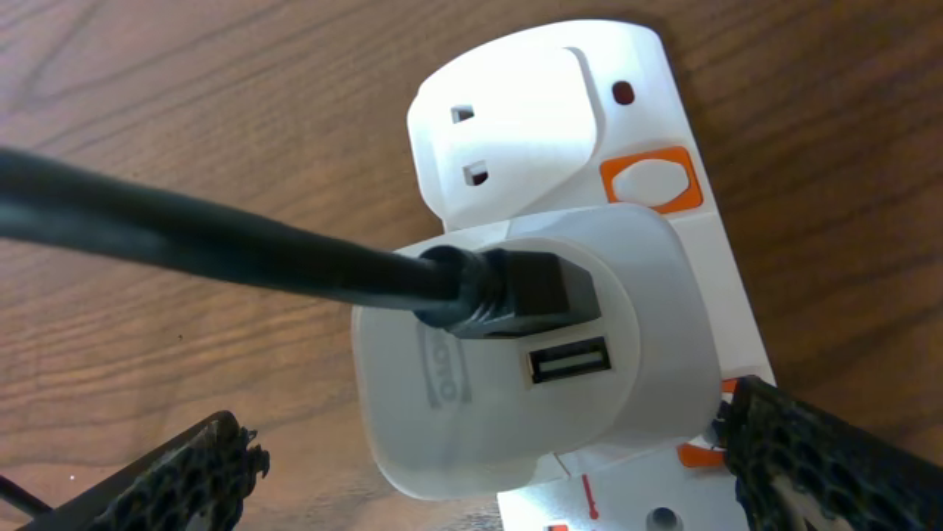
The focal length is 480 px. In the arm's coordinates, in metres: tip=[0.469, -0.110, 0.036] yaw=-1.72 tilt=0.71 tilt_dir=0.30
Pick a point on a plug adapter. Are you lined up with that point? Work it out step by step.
Plug adapter: at (501, 368)
Going straight down, the gripper lands at: (466, 438)
Gap right in the image ≈ 0.012 m
Gap up in the image ≈ 0.014 m
Image right, in the arm's axes = (cos(yaw), sin(yaw)) = (cos(-1.72), sin(-1.72)) = (-0.149, -0.989)
Image up, in the arm's axes = (-sin(yaw), cos(yaw)) = (0.989, -0.149)
Move = gap right × image right + gap up × image up = 0.012 × (-0.149, -0.989) + 0.014 × (0.989, -0.149) = (0.012, -0.014) m
New position = tip + move = (0.469, -0.110) + (0.012, -0.014) = (0.481, -0.124) m
Length of the move = √(0.012² + (-0.014)²) = 0.018 m
Lined up (within 0.02 m)? 0.018 < 0.02, so yes
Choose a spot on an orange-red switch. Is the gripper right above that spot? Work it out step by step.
Orange-red switch: at (647, 180)
Going straight down, the gripper lands at: (466, 438)
Gap right in the image ≈ 0.038 m
Gap up in the image ≈ 0.056 m
Image right, in the arm's axes = (cos(yaw), sin(yaw)) = (cos(-1.72), sin(-1.72)) = (-0.149, -0.989)
Image up, in the arm's axes = (-sin(yaw), cos(yaw)) = (0.989, -0.149)
Move = gap right × image right + gap up × image up = 0.038 × (-0.149, -0.989) + 0.056 × (0.989, -0.149) = (0.050, -0.046) m
New position = tip + move = (0.469, -0.110) + (0.050, -0.046) = (0.519, -0.156) m
Length of the move = √(0.050² + (-0.046)²) = 0.068 m
Lined up (within 0.02 m)? 0.068 ≥ 0.02, so no
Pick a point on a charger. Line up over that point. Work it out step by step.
Charger: at (221, 242)
Going straight down, the gripper lands at: (466, 438)
Gap right in the image ≈ 0.010 m, ignoring height (the point only appears left of the landing spot because of the viewpoint)
Gap up in the image ≈ 0.022 m
Image right, in the arm's axes = (cos(yaw), sin(yaw)) = (cos(-1.72), sin(-1.72)) = (-0.149, -0.989)
Image up, in the arm's axes = (-sin(yaw), cos(yaw)) = (0.989, -0.149)
Move = gap right × image right + gap up × image up = 0.010 × (-0.149, -0.989) + 0.022 × (0.989, -0.149) = (0.020, -0.013) m
New position = tip + move = (0.469, -0.110) + (0.020, -0.013) = (0.489, -0.123) m
Length of the move = √(0.020² + (-0.013)²) = 0.024 m
Lined up before moving (within 0.02 m)? 0.024 ≥ 0.02, so no
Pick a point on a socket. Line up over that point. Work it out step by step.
Socket: at (591, 102)
Going straight down, the gripper lands at: (466, 438)
Gap right in the image ≈ 0.027 m
Gap up in the image ≈ 0.075 m
Image right, in the arm's axes = (cos(yaw), sin(yaw)) = (cos(-1.72), sin(-1.72)) = (-0.149, -0.989)
Image up, in the arm's axes = (-sin(yaw), cos(yaw)) = (0.989, -0.149)
Move = gap right × image right + gap up × image up = 0.027 × (-0.149, -0.989) + 0.075 × (0.989, -0.149) = (0.070, -0.038) m
New position = tip + move = (0.469, -0.110) + (0.070, -0.038) = (0.539, -0.148) m
Length of the move = √(0.070² + (-0.038)²) = 0.080 m
Lined up before moving (within 0.02 m)? 0.080 ≥ 0.02, so no
